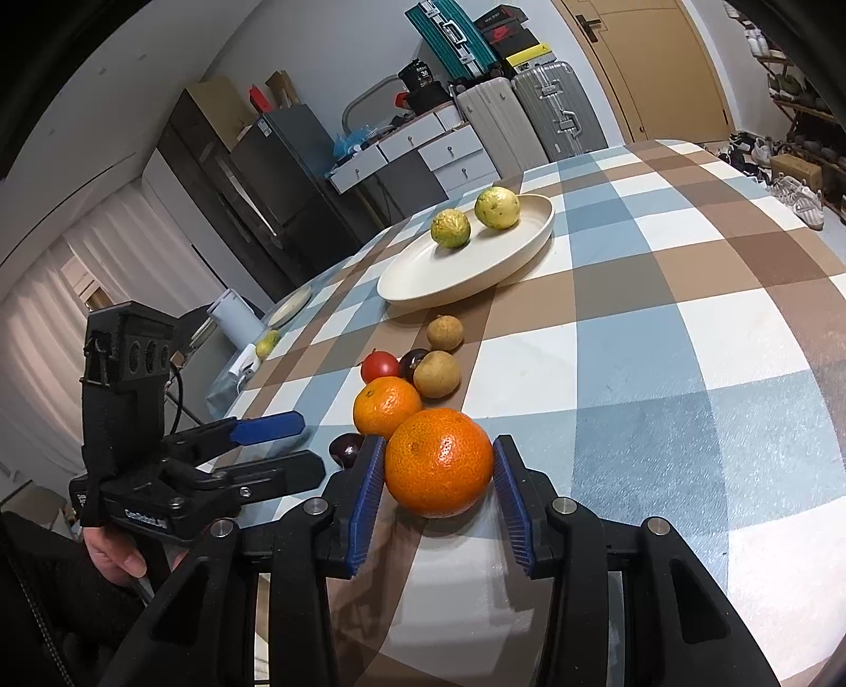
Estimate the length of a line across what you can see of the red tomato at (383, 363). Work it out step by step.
Real size ~ 2.8 cm
Endpoints: (360, 369), (397, 360)
Apparent size = sqrt((397 - 360)**2 + (369 - 360)**2) = 38 px
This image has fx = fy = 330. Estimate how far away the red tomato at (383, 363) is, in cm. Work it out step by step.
Distance from the camera = focal length * real size / apparent size = 330 * 2.8 / 38 = 24.3 cm
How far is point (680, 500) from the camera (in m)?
0.089
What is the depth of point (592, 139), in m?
1.231
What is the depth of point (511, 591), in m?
0.100
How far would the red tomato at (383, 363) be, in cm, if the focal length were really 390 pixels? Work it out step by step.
Distance from the camera = focal length * real size / apparent size = 390 * 2.8 / 38 = 28.7 cm
